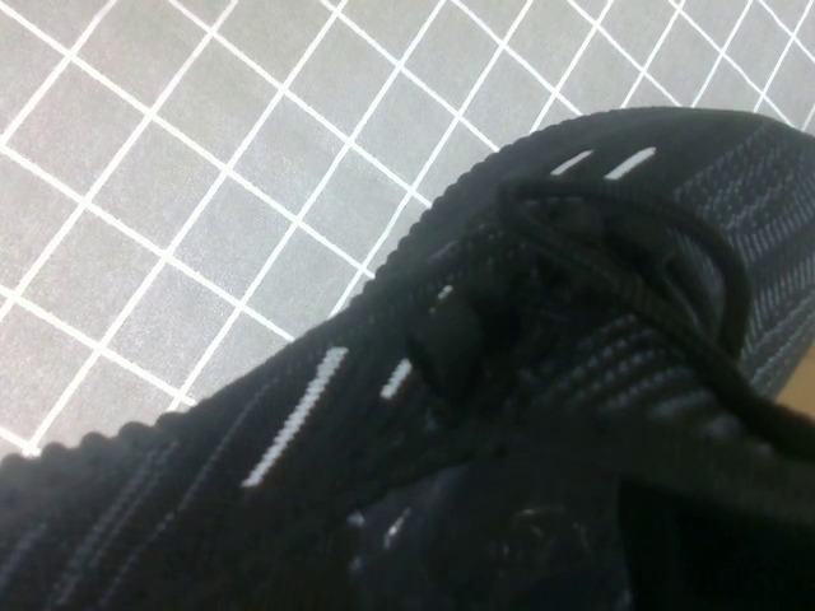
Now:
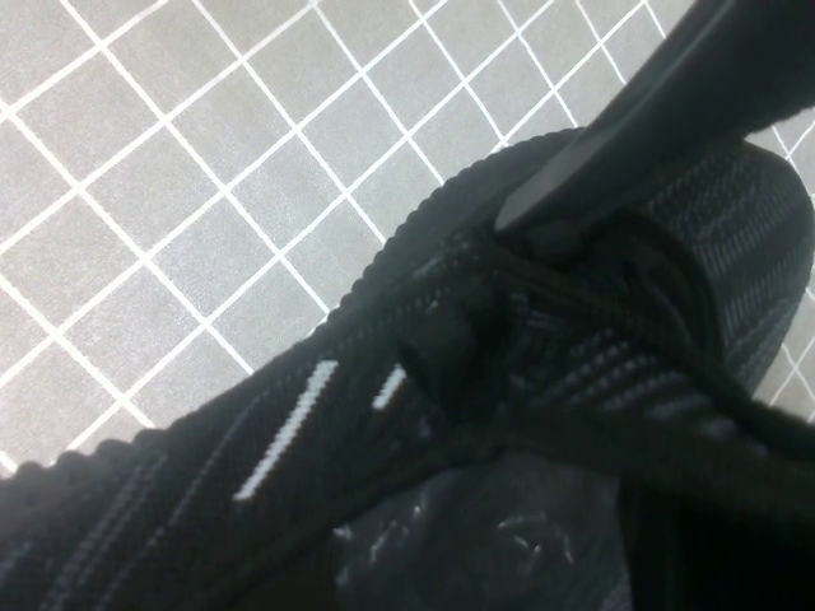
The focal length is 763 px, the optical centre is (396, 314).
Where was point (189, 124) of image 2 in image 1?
[175, 111]
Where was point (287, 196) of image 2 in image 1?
[290, 160]
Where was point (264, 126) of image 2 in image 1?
[250, 94]
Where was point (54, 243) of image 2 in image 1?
[75, 262]
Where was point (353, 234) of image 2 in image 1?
[366, 182]
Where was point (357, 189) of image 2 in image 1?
[359, 134]
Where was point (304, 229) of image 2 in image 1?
[316, 189]
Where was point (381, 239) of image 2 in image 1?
[396, 180]
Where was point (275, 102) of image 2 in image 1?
[255, 67]
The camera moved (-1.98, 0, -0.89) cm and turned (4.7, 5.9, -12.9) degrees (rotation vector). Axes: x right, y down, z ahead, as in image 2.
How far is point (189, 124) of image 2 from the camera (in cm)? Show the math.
In image 1: (175, 111)
Lens distortion: small
With the camera's turn undone = (175, 111) rotated by (-4.7, -5.9, 12.9) degrees = (139, 118)
Disparity in x = 139 − 189 = -50 px
Pixels from centre = 139 − 396 = -257 px
Depth = (focal length × move right − pixels from centre × move ahead) / disparity = (763 × (-1.98) − (-257) × (-0.89)) / (-50) = (-1510.74 − 228.73) / (-50) = -1739.47 / (-50) = 34.8 cm
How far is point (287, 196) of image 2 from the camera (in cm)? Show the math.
In image 1: (290, 160)
Lens distortion: small
With the camera's turn undone = (290, 160) rotated by (-4.7, -5.9, 12.9) degrees = (242, 193)
Disparity in x = 242 − 287 = -45 px
Pixels from centre = 242 − 396 = -154 px
Depth = (focal length × move right − pixels from centre × move ahead) / disparity = (763 × (-1.98) − (-154) × (-0.89)) / (-45) = (-1510.74 − 137.06) / (-45) = -1647.8 / (-45) = 36.6 cm
